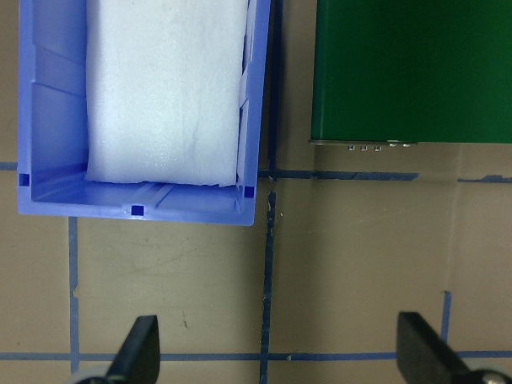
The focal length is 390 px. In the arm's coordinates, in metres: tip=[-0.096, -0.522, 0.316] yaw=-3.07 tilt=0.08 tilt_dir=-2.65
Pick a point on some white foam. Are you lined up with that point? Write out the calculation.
White foam: pixel (166, 46)
Where the gripper would land: (238, 208)
Gap right in the image ~ -0.075 m
Gap up in the image ~ 0.185 m
Image right, in the arm's axes = (cos(yaw), sin(yaw)) = (cos(-3.07), sin(-3.07)) = (-0.997, -0.072)
Image up, in the arm's axes = (-sin(yaw), cos(yaw)) = (0.072, -0.997)
Move = gap right * image right + gap up * image up = -0.075 * (-0.997, -0.072) + 0.185 * (0.072, -0.997) = (0.088, -0.179) m
Goal = tip + move = (-0.096, -0.522) + (0.088, -0.179) = (-0.008, -0.701) m
Distance to move = sqrt(0.088**2 + (-0.179)**2) = 0.199 m
Lined up (within 0.02 m)? 0.199 >= 0.02, so no
